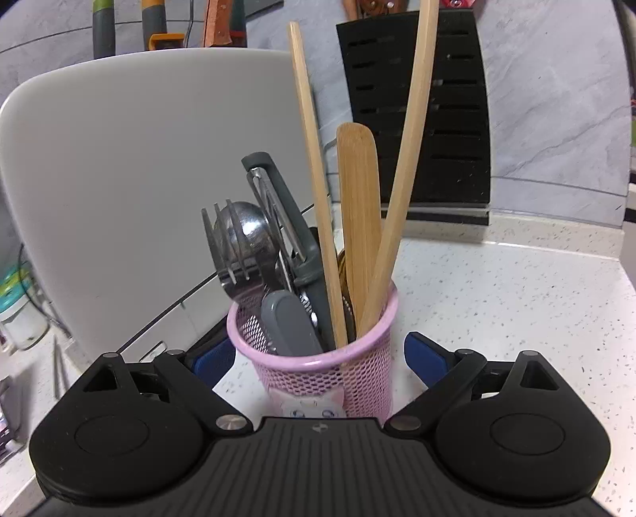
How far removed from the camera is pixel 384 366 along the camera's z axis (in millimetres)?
136

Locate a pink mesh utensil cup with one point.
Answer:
[318,370]

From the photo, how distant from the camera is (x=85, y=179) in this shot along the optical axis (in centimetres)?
14.3

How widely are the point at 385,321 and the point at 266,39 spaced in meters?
0.451

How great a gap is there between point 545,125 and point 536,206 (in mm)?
107

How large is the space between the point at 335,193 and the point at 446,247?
0.184 metres

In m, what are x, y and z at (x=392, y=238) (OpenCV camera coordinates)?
(0.029, -0.011, 0.114)

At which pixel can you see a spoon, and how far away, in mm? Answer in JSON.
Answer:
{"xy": [247, 235], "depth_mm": 140}

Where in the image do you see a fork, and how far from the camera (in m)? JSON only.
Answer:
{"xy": [223, 255], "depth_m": 0.139}

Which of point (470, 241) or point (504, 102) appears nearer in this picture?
point (504, 102)

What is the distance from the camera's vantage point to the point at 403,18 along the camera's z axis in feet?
0.742

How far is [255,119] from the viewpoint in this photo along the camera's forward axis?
27.6cm

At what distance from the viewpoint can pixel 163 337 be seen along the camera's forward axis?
21.8 centimetres

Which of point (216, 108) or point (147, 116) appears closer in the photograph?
point (147, 116)

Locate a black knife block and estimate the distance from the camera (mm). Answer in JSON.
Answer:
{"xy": [454, 122], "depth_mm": 265}

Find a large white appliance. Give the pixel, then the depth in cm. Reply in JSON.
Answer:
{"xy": [139, 191], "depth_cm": 18.4}

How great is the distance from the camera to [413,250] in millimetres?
367

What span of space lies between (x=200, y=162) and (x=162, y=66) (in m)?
0.093

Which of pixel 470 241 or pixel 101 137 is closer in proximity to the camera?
pixel 101 137

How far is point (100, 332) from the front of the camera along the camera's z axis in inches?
6.56

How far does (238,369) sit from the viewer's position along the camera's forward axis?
240 millimetres

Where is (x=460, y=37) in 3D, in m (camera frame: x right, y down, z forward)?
(0.145, -0.235, 0.209)

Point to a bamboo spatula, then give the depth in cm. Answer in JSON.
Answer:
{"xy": [358, 191], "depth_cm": 13.9}
